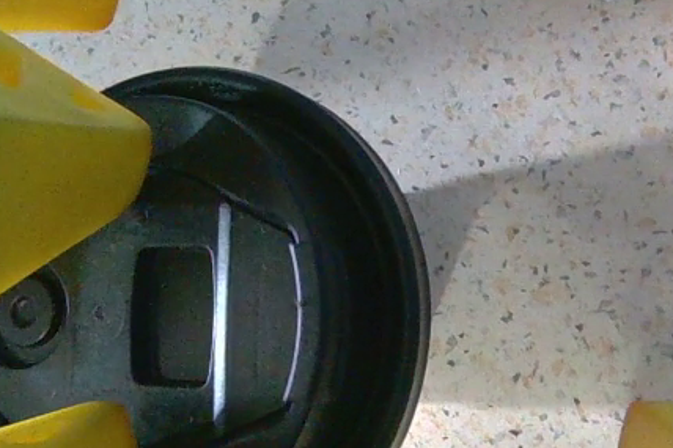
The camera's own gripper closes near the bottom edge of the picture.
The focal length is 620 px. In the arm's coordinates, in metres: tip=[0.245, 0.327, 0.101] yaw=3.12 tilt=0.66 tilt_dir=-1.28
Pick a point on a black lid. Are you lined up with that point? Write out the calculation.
Black lid: at (249, 308)
Where the gripper would land if lowered vertically: (377, 432)
Gap right in the picture ≈ -0.015 m
Gap up in the picture ≈ 0.020 m
Picture right, in the arm's axes = (cos(yaw), sin(yaw)) = (cos(3.12), sin(3.12)) = (-1.000, 0.022)
Picture up, in the arm's axes = (-sin(yaw), cos(yaw)) = (-0.022, -1.000)
Move = gap right × picture right + gap up × picture up = -0.015 × (-1.000, 0.022) + 0.020 × (-0.022, -1.000) = (0.015, -0.020) m
Target = tip + move = (0.245, 0.327) + (0.015, -0.020) = (0.260, 0.307) m
Distance to move = √(0.015² + (-0.020)²) = 0.025 m
Lined up (within 0.02 m)? 0.025 ≥ 0.02, so no
